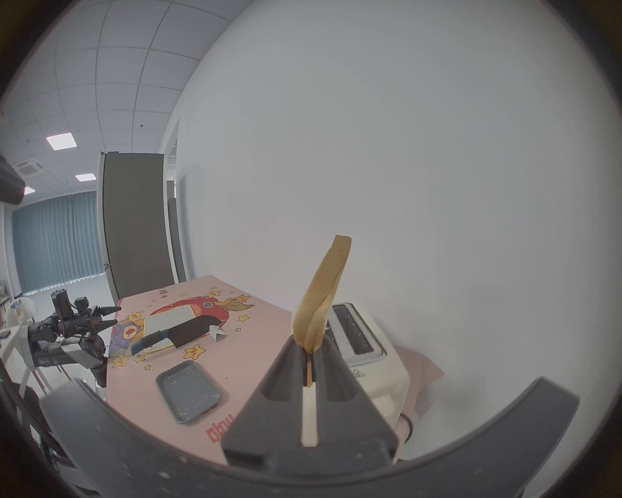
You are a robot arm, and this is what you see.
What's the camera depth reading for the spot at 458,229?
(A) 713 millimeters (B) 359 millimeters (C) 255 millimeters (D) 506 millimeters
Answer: (C)
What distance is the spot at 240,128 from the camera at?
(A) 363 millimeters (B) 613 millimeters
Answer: (B)
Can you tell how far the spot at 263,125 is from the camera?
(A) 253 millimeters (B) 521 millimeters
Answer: (B)
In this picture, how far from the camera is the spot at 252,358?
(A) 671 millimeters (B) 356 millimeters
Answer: (B)
